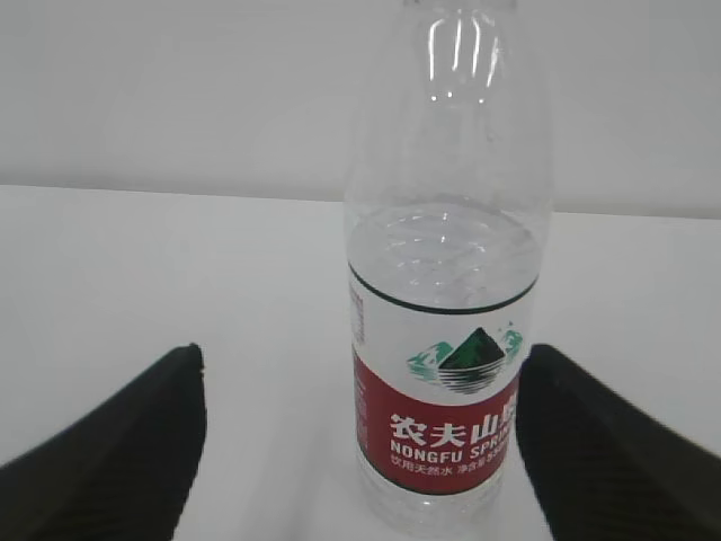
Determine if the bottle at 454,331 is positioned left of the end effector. no
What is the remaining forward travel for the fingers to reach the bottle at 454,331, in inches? 1.4 in
